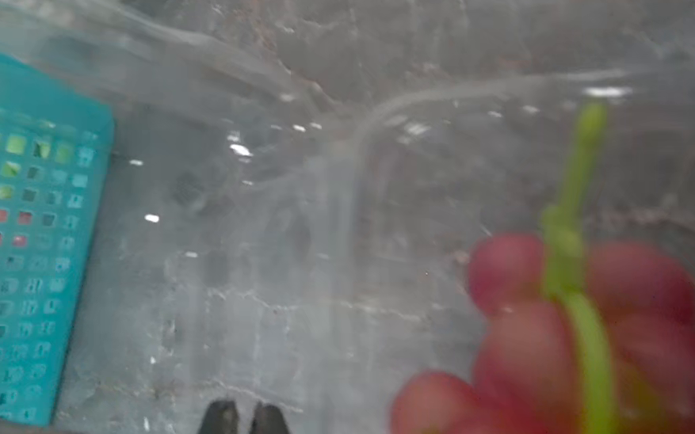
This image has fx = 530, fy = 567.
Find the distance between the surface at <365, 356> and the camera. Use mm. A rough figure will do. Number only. 172
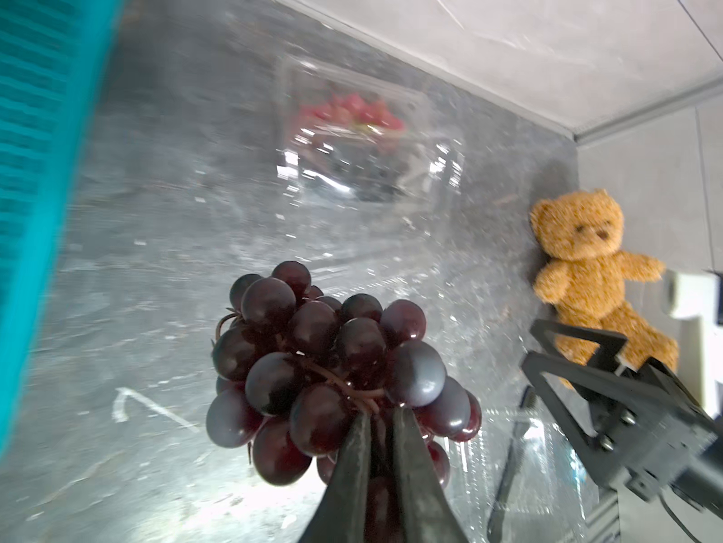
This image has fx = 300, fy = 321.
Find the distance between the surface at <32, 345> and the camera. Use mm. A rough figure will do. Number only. 241
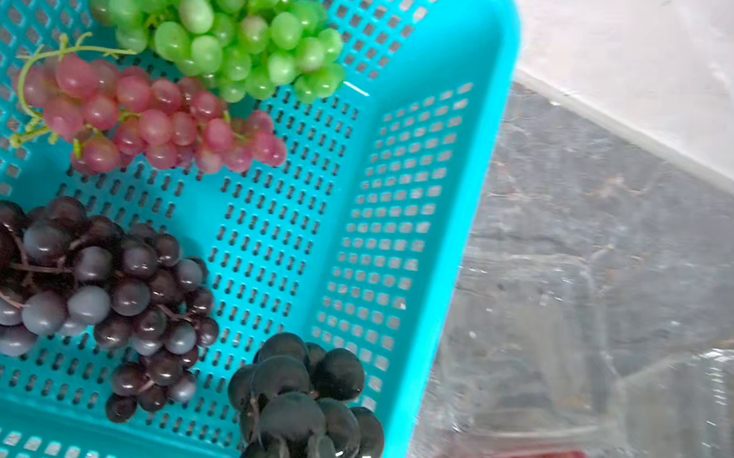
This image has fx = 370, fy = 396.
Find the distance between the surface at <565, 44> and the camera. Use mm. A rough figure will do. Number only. 387
